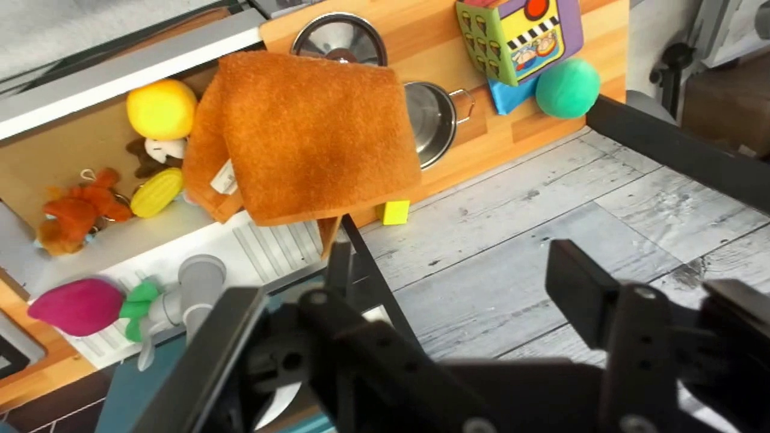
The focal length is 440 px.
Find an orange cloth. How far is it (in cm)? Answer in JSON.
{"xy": [318, 138], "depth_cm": 40.2}
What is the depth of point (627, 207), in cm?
44.9
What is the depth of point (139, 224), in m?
0.510
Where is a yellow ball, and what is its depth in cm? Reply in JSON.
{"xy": [162, 109], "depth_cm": 43.0}
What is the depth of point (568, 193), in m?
0.487
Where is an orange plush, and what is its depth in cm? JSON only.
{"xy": [82, 210], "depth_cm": 46.0}
